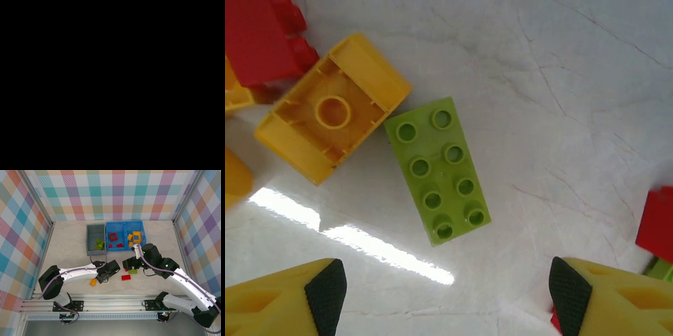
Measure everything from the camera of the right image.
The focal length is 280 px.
How far from the tips of my gripper is the lime brick at (439, 172) in centimeters? Don't use digits. Five centimetres.
